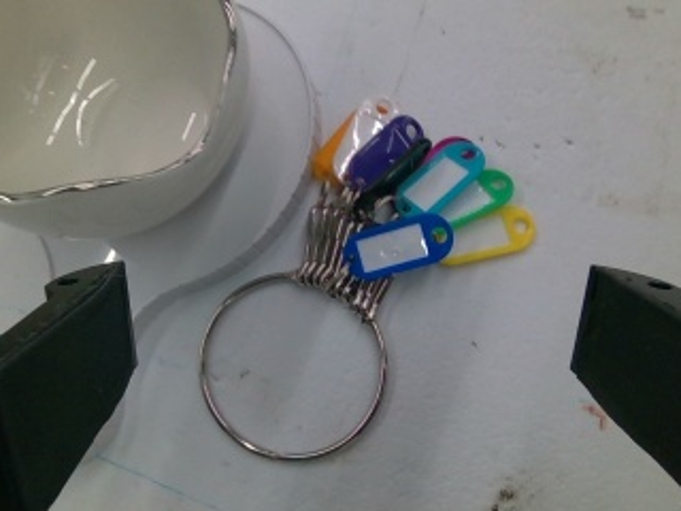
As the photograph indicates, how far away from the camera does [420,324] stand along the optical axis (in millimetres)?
212

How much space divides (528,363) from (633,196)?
0.288 feet

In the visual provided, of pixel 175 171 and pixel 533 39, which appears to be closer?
pixel 175 171

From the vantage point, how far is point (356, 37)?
249mm

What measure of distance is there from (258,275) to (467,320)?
10.0 centimetres

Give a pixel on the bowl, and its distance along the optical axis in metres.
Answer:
[56, 109], 0.211 metres

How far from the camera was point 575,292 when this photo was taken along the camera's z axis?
0.207 metres

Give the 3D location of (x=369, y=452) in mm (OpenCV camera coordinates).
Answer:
(12, 86, 202)

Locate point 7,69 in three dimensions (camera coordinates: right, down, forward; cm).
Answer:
(-14.5, -8.1, 19.0)

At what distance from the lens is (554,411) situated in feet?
0.647

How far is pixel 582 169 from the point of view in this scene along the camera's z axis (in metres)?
0.219

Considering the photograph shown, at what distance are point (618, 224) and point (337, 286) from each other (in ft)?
0.415

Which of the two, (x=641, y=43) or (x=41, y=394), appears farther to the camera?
(x=641, y=43)

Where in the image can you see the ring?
[290, 369]

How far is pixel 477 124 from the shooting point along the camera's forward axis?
0.754 feet

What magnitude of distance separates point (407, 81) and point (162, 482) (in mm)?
230

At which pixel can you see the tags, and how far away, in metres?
[420,192], 0.213 metres

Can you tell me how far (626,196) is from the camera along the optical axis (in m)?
0.214

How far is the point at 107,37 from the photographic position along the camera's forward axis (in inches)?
8.28

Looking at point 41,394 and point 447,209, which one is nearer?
point 41,394
